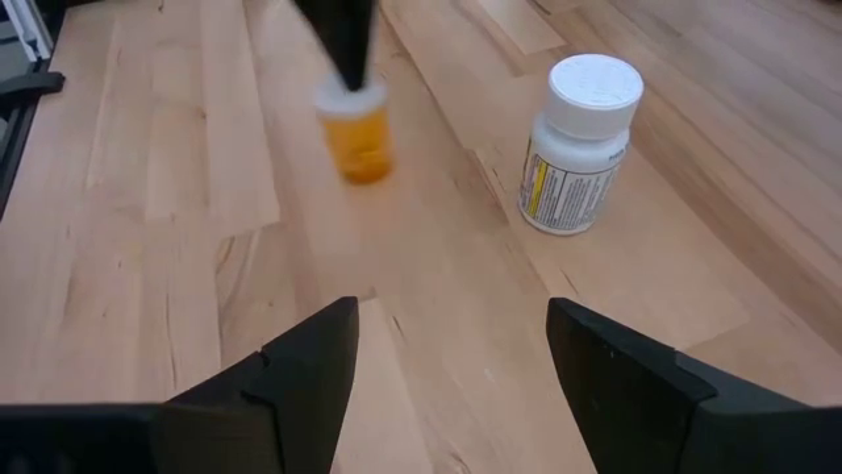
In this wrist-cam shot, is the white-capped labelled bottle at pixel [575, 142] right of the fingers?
Yes.
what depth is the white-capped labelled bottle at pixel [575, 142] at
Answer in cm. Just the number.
20.9
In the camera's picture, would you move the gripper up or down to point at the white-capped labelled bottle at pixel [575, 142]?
up
